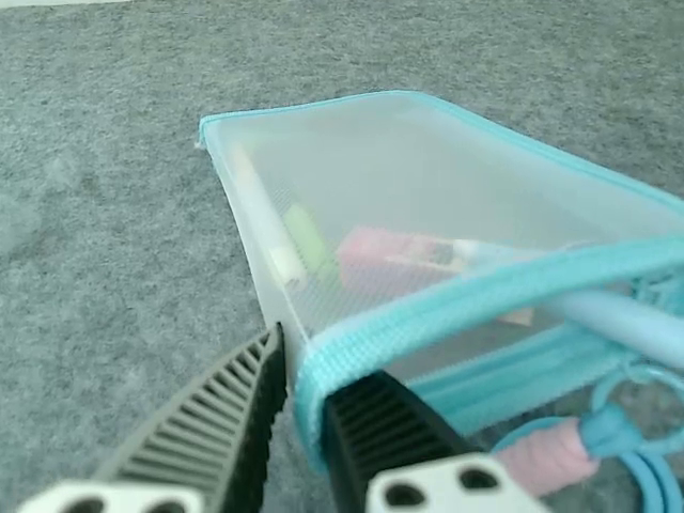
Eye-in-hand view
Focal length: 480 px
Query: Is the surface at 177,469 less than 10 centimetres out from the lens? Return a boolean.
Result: True
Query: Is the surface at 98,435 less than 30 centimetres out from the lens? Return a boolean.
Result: True
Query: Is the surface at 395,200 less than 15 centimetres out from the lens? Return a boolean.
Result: False
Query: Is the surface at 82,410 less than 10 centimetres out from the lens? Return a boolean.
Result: False
